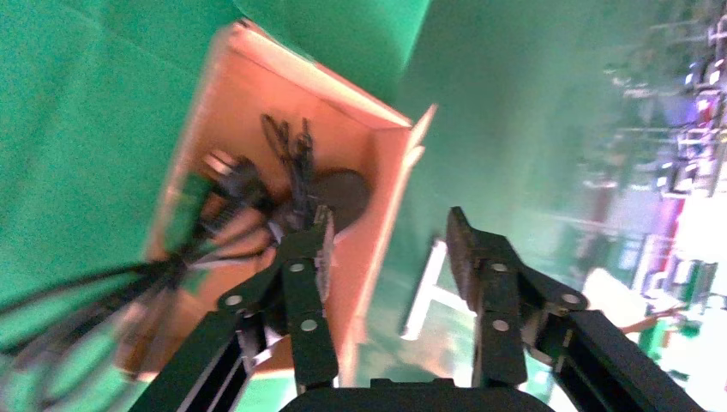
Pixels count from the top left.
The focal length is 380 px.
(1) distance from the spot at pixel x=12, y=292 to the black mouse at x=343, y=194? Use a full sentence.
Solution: The spot at pixel x=12, y=292 and the black mouse at x=343, y=194 sit about 0.231 m from each other.
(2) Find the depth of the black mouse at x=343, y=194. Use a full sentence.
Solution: The black mouse at x=343, y=194 has a depth from the camera of 0.341 m.
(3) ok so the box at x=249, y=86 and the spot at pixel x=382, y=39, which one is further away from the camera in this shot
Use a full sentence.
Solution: Between the box at x=249, y=86 and the spot at pixel x=382, y=39, the one lying at greater depth is the spot at pixel x=382, y=39.
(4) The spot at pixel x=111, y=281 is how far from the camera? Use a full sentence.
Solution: The spot at pixel x=111, y=281 appears at a camera distance of 0.242 m.
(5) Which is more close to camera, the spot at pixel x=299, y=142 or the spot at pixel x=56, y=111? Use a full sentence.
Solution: Comparing the spot at pixel x=299, y=142 and the spot at pixel x=56, y=111, the smaller distance from the camera belongs to the spot at pixel x=56, y=111.
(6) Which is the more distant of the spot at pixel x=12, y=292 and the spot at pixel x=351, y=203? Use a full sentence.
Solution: Of the pair the spot at pixel x=12, y=292 and the spot at pixel x=351, y=203, the one farther out is the spot at pixel x=351, y=203.
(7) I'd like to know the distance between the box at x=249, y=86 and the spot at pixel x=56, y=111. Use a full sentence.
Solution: The estimated distance from the spot at pixel x=56, y=111 to the box at x=249, y=86 is 0.121 m.
